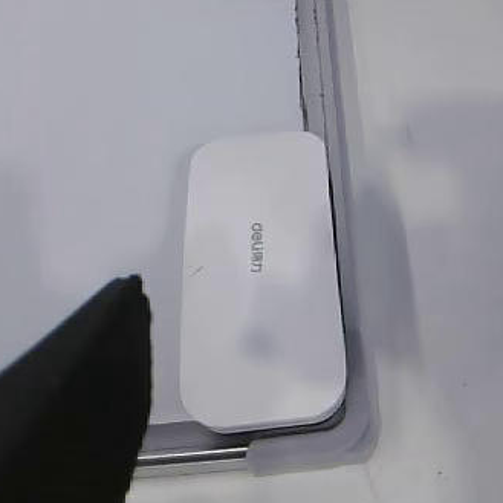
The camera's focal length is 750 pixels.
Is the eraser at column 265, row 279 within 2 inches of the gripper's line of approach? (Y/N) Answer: N
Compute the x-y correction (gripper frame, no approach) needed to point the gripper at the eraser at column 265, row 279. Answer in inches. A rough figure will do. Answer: 1 inch to the left, 3 inches down
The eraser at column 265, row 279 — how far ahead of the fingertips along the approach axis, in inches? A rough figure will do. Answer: around 6 inches
